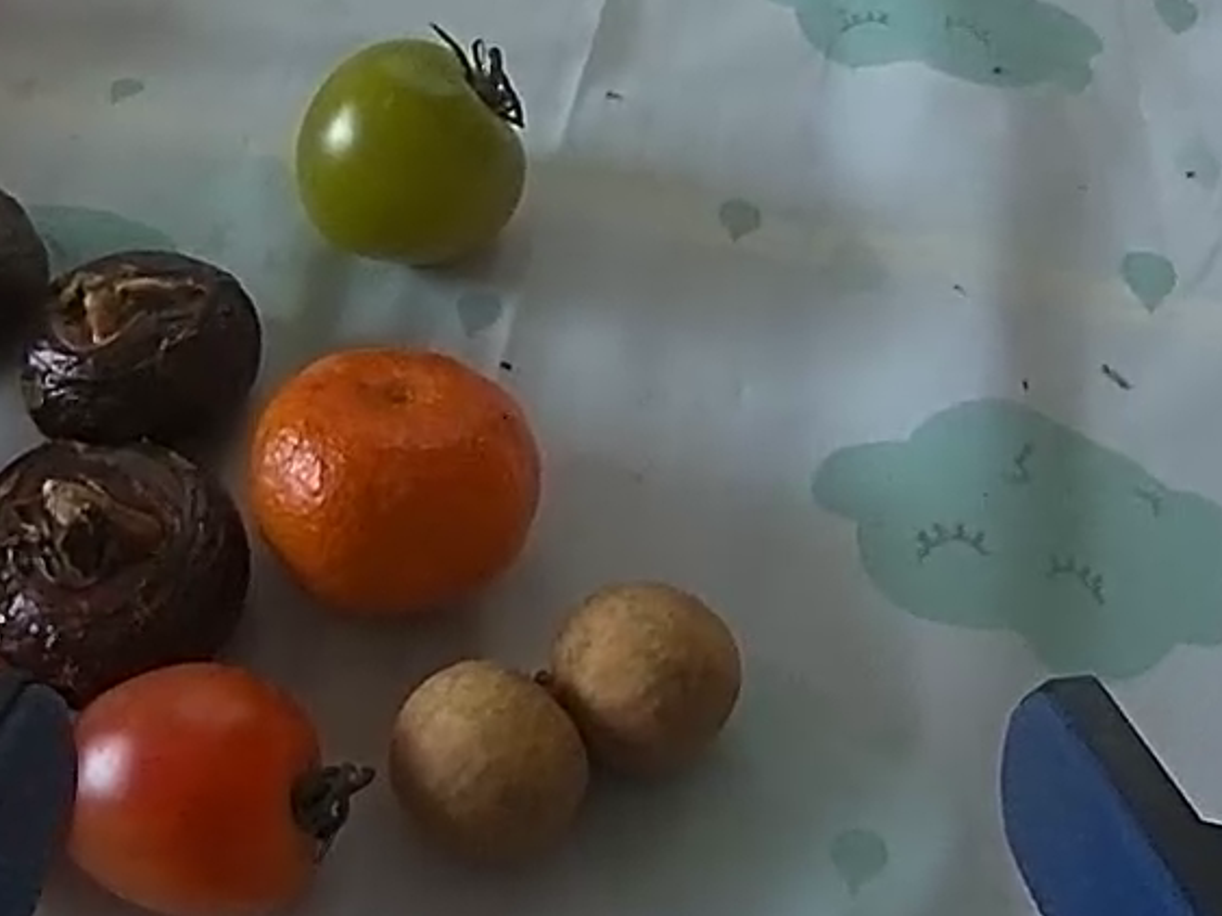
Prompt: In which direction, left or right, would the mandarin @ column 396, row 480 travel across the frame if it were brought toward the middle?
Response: Right.

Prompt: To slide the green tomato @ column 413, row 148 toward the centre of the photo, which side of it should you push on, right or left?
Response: Left.

